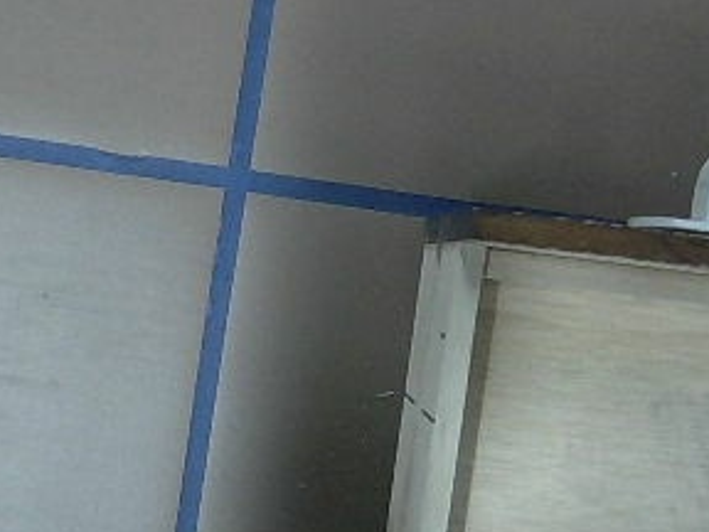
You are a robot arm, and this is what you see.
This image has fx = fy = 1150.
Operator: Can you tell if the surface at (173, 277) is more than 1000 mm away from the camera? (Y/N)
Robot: N
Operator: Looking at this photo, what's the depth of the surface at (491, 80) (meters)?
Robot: 0.519 m
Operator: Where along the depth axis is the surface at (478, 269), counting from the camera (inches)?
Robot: 13.9 in
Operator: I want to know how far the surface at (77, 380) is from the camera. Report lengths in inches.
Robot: 20.2 in
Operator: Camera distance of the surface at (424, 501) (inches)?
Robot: 14.9 in
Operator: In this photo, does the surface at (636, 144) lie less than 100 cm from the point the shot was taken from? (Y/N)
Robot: Y
